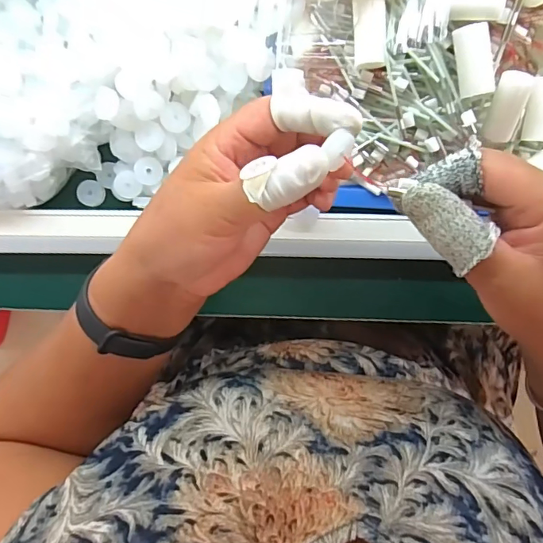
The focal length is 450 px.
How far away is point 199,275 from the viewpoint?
259mm

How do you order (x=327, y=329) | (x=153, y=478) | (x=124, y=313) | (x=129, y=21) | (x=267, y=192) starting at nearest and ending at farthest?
(x=267, y=192) → (x=153, y=478) → (x=124, y=313) → (x=129, y=21) → (x=327, y=329)

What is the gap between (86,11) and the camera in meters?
0.319

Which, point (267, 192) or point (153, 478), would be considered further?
point (153, 478)

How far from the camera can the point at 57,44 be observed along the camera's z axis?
1.092 feet

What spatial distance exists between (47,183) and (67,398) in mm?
162

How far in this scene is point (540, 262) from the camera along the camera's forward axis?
211mm

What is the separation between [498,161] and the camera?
0.213m

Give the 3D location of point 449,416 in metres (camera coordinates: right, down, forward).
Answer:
(0.112, 0.090, 0.281)

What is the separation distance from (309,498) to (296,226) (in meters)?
0.184

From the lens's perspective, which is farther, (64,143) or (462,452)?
(64,143)

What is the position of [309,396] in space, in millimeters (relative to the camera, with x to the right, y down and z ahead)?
(25, 79, 291)

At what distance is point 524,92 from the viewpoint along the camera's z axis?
269 mm

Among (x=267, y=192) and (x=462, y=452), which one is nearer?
(x=267, y=192)

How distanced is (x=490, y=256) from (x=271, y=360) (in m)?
0.213

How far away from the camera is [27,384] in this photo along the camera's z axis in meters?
0.315

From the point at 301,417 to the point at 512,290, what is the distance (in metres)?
0.140

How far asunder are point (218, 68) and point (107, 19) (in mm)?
81

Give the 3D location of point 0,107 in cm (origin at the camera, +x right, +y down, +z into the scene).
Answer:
(-18.6, -11.4, 32.0)

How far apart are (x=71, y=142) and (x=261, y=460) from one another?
10.05 inches

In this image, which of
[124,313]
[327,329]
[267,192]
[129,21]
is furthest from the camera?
[327,329]

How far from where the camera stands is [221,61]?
0.305 meters

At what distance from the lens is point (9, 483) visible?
29.8cm
